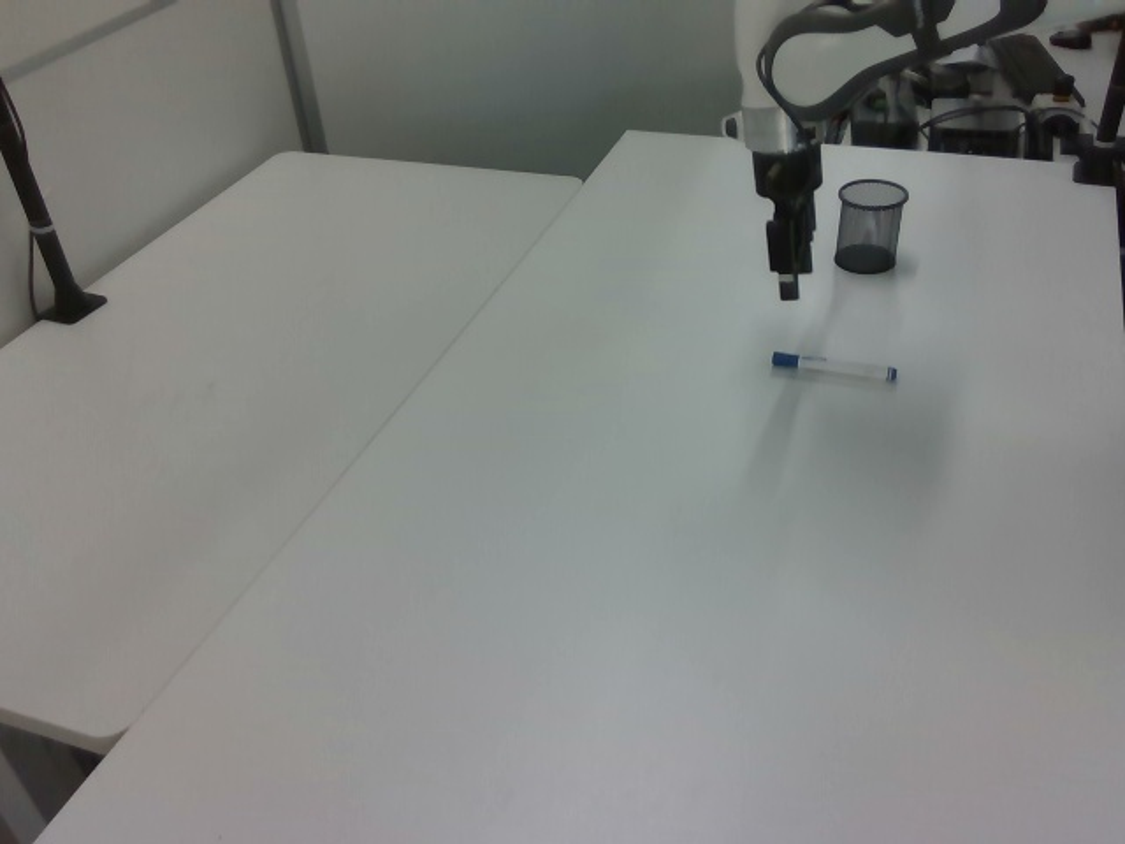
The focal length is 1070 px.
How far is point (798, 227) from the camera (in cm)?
120.5
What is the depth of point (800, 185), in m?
1.174
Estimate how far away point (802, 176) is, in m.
1.170
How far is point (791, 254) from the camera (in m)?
1.180
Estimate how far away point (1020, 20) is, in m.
0.909
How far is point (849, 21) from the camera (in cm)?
97.4
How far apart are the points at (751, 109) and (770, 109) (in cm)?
2.4
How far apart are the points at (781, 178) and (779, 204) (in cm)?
3.0
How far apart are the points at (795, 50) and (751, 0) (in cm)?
12.8
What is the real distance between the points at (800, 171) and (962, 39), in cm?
25.7
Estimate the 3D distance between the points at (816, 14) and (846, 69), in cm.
6.1
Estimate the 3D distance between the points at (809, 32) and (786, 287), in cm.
31.1
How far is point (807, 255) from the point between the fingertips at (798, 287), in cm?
4.4
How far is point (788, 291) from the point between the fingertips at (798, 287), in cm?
5.2
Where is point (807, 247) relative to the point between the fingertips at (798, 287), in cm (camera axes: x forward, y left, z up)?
1.0, -1.3, 4.9
